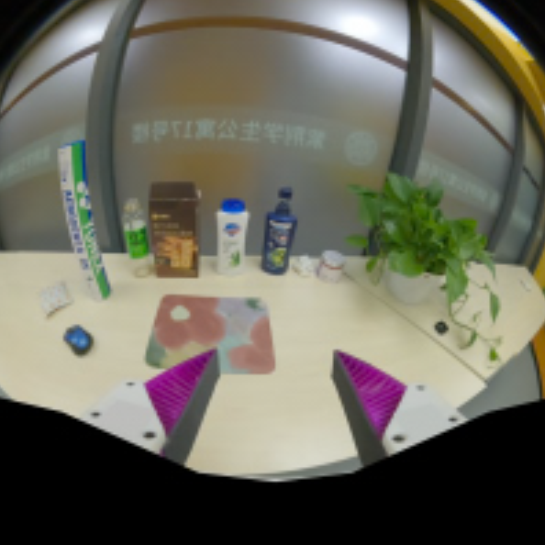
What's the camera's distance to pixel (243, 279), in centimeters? It's 64.8 cm away.
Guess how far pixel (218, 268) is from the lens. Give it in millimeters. Its depth is about 638 mm.
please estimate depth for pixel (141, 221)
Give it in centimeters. Looks like 51.8 cm.
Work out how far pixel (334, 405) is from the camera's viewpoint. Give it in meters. I'd say 0.378 m.
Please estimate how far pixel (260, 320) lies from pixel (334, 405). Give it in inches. Close to 9.7 in.
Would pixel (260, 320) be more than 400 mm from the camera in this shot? yes
